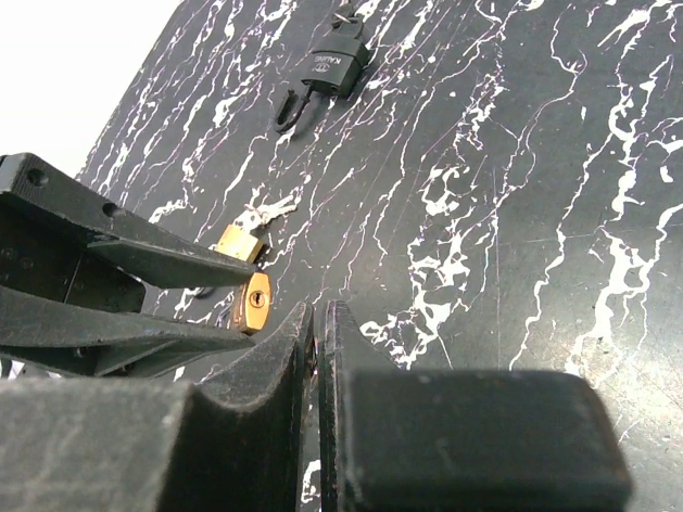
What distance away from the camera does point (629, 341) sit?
0.771 feet

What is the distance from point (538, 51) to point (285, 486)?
361mm

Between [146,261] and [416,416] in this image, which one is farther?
[146,261]

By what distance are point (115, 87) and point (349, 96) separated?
45.6 centimetres

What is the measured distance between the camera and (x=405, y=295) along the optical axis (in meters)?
0.31

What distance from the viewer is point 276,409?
0.200 ft

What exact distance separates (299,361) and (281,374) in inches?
0.82

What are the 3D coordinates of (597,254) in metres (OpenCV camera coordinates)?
(0.156, -0.001, 0.258)

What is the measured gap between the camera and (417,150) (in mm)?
351

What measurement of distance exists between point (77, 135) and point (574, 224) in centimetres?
69.0

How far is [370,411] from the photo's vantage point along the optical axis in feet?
0.13

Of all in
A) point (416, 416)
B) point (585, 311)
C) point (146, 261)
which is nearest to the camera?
point (416, 416)

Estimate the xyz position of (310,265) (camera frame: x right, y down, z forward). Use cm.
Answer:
(-2.7, 0.8, 36.4)

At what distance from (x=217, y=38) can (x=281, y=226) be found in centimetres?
34.2

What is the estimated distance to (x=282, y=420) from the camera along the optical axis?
0.229 ft

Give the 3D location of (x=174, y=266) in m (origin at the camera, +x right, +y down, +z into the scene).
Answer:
(-0.086, 0.005, 0.219)

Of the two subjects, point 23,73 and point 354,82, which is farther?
point 23,73

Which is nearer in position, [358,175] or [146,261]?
[146,261]

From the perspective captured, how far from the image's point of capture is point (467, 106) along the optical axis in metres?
0.34

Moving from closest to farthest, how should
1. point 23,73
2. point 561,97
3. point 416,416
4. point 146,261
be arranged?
point 416,416
point 146,261
point 561,97
point 23,73

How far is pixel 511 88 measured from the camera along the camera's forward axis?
328mm

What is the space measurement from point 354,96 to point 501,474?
1.361ft

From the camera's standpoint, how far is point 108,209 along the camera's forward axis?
0.20 meters
